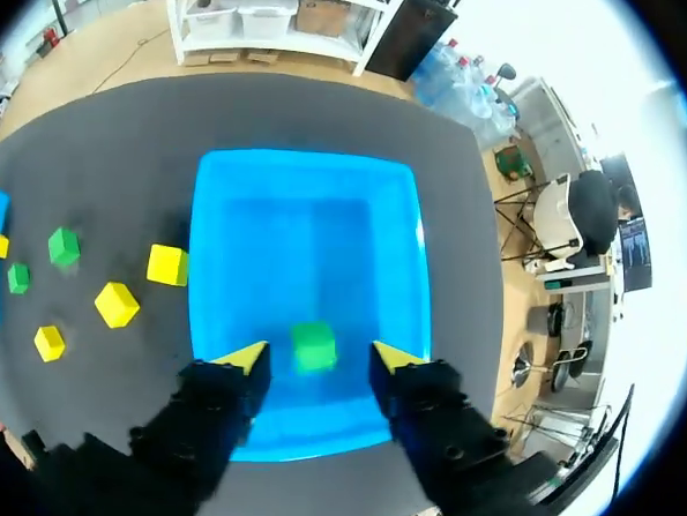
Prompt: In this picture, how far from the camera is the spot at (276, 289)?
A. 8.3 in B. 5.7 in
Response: A

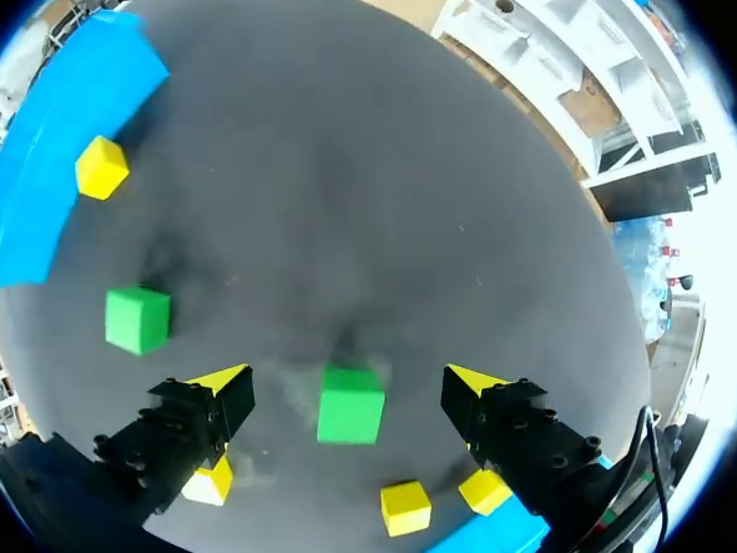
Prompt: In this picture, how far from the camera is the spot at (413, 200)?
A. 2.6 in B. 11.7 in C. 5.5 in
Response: C

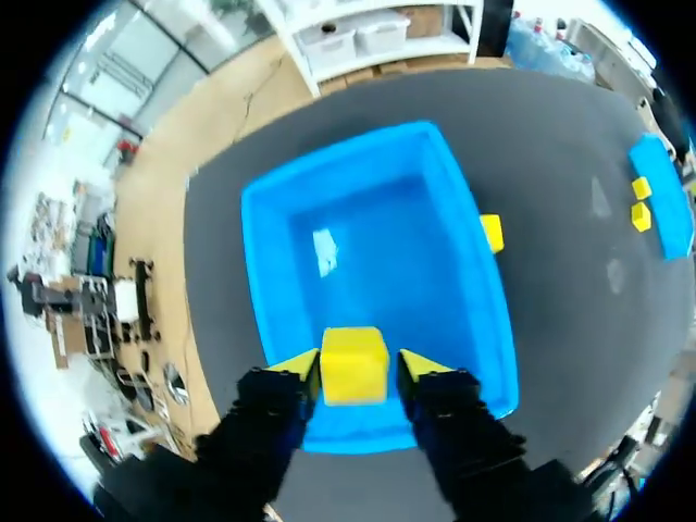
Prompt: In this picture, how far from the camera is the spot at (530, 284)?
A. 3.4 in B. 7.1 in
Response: B

